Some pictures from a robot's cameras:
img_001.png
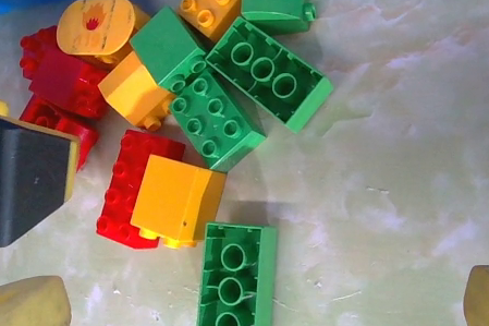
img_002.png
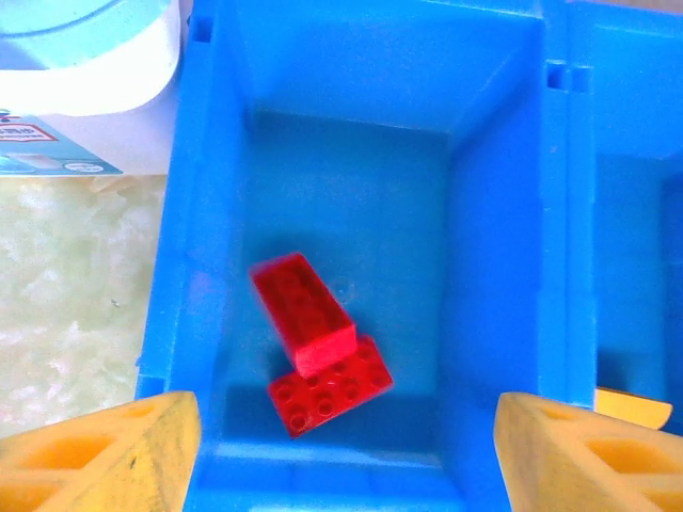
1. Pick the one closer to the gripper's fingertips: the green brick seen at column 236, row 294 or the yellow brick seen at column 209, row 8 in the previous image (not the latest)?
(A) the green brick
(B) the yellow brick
A
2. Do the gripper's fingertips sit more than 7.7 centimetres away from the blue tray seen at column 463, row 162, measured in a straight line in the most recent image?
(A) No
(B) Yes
B
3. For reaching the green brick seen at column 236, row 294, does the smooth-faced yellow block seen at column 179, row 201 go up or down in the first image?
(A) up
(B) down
B
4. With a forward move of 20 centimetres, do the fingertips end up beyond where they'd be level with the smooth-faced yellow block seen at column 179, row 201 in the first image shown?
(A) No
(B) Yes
B
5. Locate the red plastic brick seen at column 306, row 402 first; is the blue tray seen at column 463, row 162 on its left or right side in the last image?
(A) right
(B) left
A
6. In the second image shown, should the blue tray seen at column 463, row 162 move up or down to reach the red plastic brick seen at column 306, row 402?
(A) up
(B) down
B
